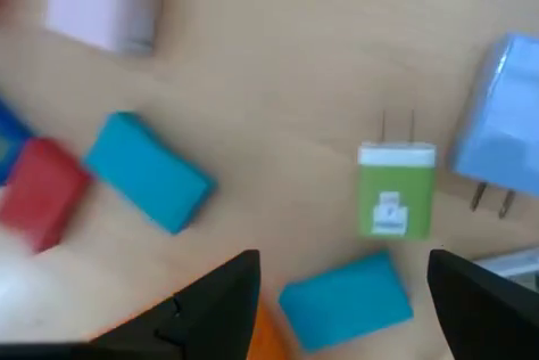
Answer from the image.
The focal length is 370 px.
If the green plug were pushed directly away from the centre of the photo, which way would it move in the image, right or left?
right
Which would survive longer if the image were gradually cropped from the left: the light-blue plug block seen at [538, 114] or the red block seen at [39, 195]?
the light-blue plug block
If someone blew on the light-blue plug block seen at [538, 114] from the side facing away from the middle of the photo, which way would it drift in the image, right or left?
left
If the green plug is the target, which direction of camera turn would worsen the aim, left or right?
left
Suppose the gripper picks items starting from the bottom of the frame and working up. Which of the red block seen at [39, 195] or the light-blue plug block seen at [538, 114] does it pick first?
the red block
